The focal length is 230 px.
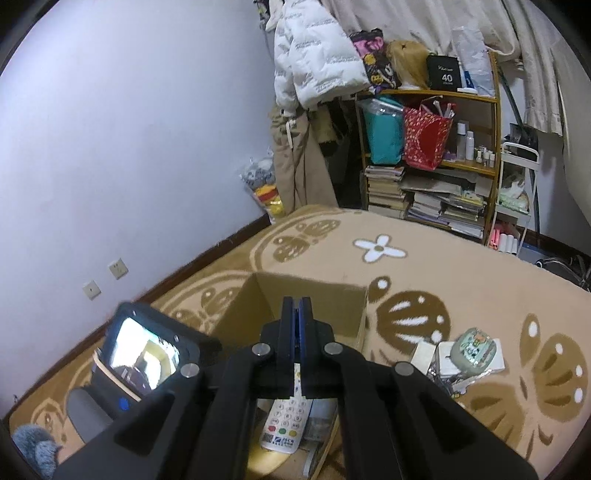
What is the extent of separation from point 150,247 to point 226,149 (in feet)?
2.228

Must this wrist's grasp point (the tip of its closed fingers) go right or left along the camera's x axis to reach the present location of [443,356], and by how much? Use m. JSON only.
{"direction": "right", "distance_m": 0.187}

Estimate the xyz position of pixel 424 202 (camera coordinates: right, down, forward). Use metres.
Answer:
(0.648, -0.215, 0.984)

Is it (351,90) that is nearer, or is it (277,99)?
(351,90)

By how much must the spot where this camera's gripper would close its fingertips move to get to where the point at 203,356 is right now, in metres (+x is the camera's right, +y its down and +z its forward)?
(-0.055, 0.029, -0.012)

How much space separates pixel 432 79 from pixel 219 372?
1128 mm

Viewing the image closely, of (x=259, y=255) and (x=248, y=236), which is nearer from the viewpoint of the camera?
(x=259, y=255)

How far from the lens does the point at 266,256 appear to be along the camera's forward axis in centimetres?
51.2

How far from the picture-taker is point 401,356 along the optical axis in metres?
0.251

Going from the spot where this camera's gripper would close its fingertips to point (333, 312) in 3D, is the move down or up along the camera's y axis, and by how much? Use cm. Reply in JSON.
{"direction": "down", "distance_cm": 4.5}

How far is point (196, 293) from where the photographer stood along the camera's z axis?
451mm

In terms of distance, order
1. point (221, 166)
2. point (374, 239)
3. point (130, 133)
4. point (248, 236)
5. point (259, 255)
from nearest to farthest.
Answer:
point (374, 239)
point (259, 255)
point (130, 133)
point (221, 166)
point (248, 236)

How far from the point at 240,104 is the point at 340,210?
97.4 cm

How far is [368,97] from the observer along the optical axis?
849 mm

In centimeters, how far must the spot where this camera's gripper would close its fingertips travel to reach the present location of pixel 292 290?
14.7

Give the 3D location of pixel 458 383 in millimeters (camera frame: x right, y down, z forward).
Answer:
(194, 163, 179)

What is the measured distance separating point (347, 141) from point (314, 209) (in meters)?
0.714

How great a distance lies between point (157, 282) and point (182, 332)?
47.17 inches

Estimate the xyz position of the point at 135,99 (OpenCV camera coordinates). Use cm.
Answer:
(-77.4, -71.5, 73.2)

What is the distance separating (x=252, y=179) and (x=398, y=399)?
123.8 centimetres

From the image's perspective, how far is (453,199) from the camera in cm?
87.5

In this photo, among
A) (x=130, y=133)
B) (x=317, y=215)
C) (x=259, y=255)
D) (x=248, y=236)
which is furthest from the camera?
(x=248, y=236)

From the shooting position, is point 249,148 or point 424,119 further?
point 249,148

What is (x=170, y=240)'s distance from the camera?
1095 mm

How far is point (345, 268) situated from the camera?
408 millimetres

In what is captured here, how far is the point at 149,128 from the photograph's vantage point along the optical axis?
84.3 centimetres

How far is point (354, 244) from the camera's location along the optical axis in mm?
466
